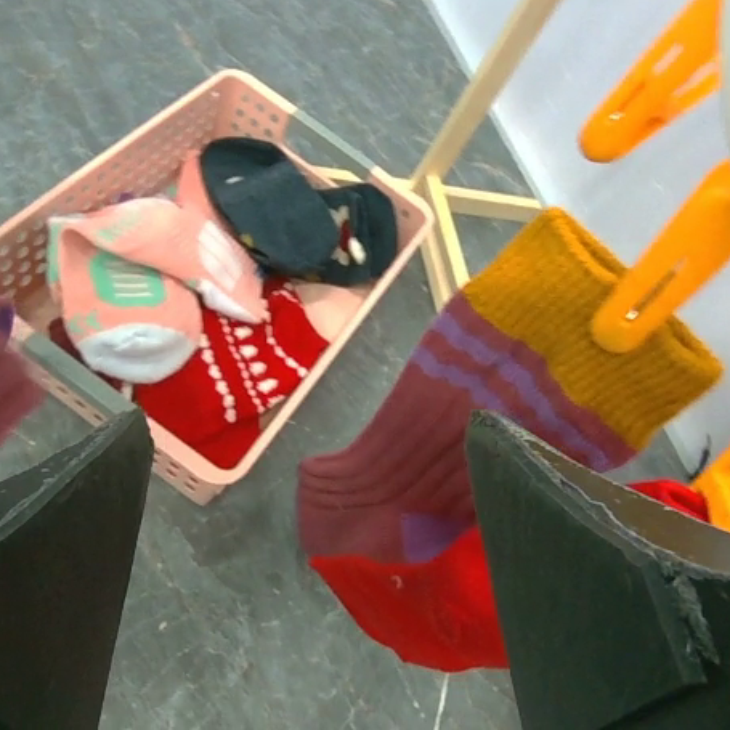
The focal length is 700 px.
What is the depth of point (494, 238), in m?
0.687
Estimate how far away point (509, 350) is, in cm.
22.5
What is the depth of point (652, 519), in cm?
8.6
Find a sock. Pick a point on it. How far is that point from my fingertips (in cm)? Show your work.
Where the fingertips would meet: pixel (306, 425), depth: about 15.0 cm
Sock: pixel (130, 312), depth: about 41.7 cm
Ahead = object depth - fingertip depth = 41.7 - 15.0 = 26.7 cm
Right of the fingertips: about -10.9 cm
Down from the fingertips: about -3.8 cm
Distance = sqrt(ahead^2 + right^2 + down^2) = sqrt(26.7^2 + (-10.9)^2 + (-3.8)^2) = 29.1 cm
